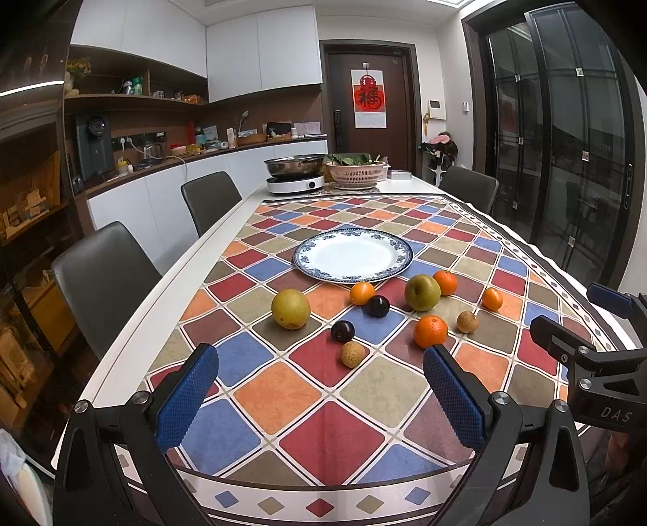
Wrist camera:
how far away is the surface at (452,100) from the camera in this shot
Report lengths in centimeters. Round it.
about 173 cm
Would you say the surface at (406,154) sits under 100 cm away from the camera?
no
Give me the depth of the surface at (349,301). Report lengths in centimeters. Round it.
about 35 cm
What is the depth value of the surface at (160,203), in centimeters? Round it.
about 106 cm
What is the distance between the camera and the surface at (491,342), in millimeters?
about 251 mm
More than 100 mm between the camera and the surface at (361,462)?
yes
